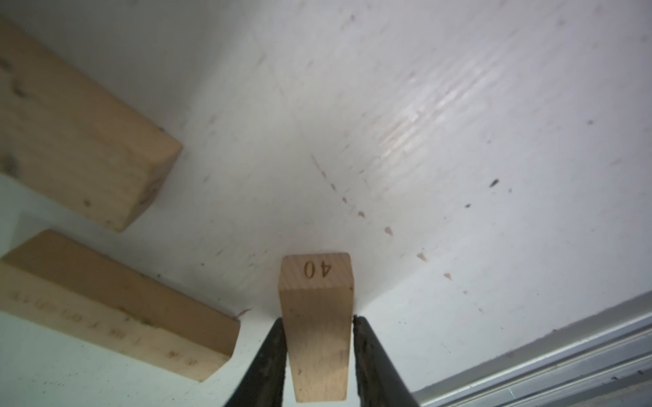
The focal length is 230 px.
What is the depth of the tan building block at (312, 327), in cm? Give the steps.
Actual size ≈ 2.4 cm
Endpoints: (283, 329), (352, 326)
Apparent size = √((352 - 283)² + (329 - 326)²) = 69 px
Distance from the camera = focal length · actual size / apparent size = 230 · 2.4 / 69 = 8.0 cm
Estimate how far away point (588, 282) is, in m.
0.092
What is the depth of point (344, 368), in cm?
9.2
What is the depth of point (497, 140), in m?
0.062
